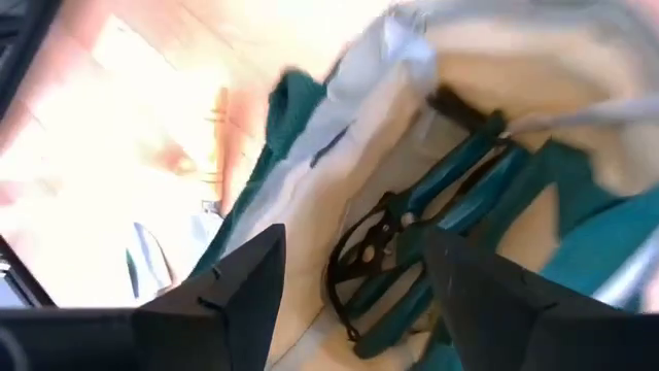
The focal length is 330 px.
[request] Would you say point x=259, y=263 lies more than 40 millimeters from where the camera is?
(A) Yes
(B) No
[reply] (A) Yes
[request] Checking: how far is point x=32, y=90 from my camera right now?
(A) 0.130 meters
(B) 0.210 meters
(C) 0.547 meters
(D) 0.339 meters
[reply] (D) 0.339 meters
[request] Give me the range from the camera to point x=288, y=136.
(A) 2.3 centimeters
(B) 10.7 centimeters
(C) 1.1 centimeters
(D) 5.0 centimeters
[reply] (B) 10.7 centimeters
